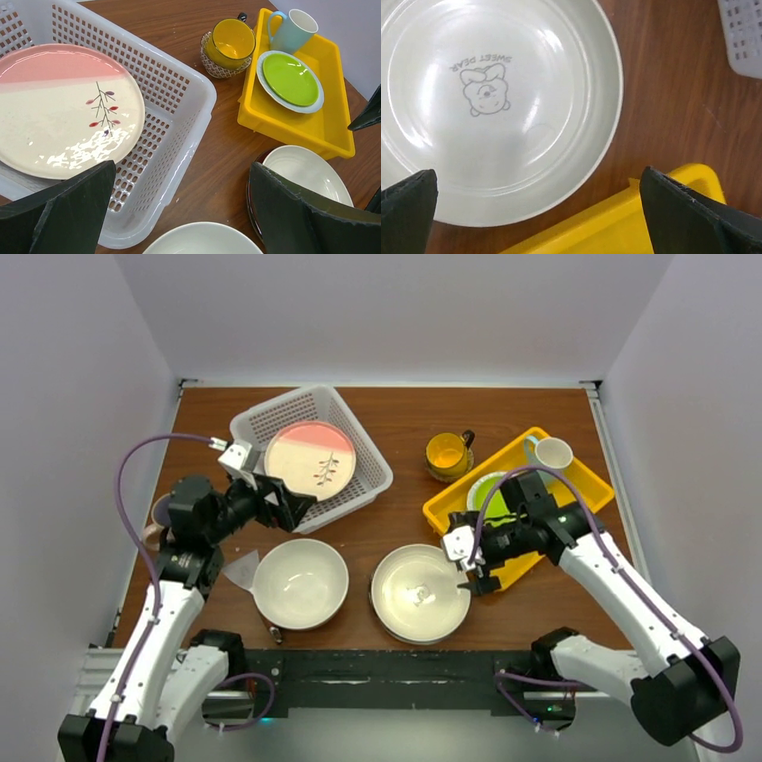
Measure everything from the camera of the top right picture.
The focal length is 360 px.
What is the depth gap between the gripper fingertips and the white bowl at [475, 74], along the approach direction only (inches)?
4.7 inches
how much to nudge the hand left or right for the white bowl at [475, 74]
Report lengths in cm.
4.7 centimetres to the left
